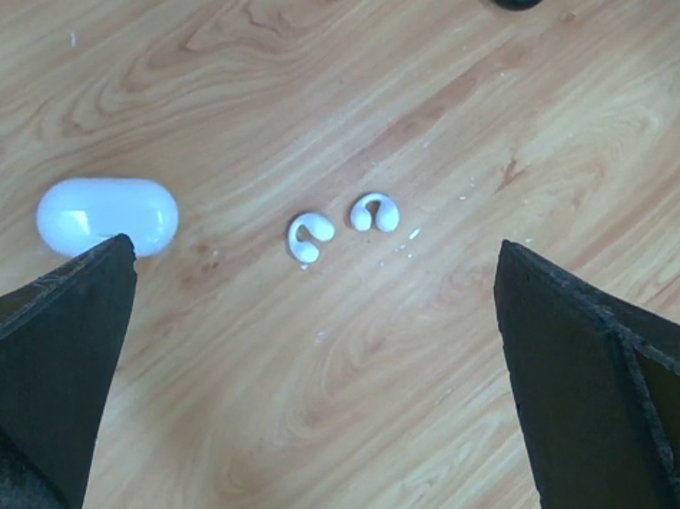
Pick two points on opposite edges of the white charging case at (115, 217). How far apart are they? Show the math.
Physical span ≈ 6.7 cm
Endpoints: (36, 217), (178, 217)
Apparent span = 178 - 36 = 142 px
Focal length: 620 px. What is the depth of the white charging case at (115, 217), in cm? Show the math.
Depth = focal length × physical span / apparent span = 620 × 6.7 / 142 = 29.3 cm
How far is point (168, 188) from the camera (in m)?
0.334
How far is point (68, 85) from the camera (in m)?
0.320
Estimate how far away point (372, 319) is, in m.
0.366
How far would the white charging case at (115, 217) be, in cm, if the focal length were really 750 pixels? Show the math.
Depth = focal length × physical span / apparent span = 750 × 6.7 / 142 = 35.4 cm
